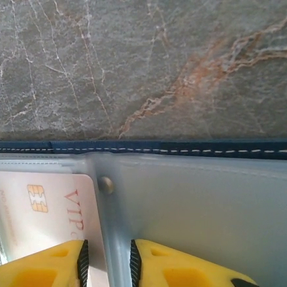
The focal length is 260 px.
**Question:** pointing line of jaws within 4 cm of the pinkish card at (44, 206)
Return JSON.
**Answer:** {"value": true}

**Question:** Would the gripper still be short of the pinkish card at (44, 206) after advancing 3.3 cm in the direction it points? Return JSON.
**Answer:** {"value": false}

